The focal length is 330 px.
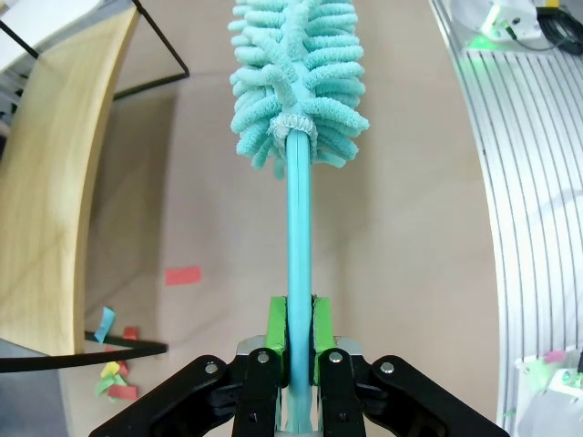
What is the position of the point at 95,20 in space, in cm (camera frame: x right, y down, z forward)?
(-27.1, -27.6, 32.8)

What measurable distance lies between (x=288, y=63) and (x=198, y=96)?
376mm

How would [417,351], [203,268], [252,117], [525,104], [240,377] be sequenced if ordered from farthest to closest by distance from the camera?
[525,104] → [203,268] → [417,351] → [252,117] → [240,377]

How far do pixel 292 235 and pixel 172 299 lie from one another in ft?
1.031

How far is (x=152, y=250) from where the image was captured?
0.408 metres

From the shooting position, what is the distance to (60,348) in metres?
0.225

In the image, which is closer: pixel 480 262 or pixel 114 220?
pixel 480 262

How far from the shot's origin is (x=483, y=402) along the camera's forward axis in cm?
29.4

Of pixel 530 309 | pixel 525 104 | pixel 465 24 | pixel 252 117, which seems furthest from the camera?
pixel 465 24

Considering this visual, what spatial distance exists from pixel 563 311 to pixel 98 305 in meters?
0.729

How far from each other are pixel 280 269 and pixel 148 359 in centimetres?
21.2

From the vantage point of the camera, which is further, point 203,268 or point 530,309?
point 530,309

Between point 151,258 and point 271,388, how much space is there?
365mm

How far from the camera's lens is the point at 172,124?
1.475ft

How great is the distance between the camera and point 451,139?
0.371 metres

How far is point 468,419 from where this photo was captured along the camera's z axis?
70mm

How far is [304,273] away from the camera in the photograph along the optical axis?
126 mm

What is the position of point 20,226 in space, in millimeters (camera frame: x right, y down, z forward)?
(-293, 2, 266)

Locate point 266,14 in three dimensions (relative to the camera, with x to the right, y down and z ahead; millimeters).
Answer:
(-13, -98, 132)

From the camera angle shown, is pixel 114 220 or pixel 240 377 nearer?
pixel 240 377

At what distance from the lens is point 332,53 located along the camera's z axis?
12.9 centimetres

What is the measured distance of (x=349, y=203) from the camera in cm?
37.6

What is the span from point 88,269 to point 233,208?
248 mm
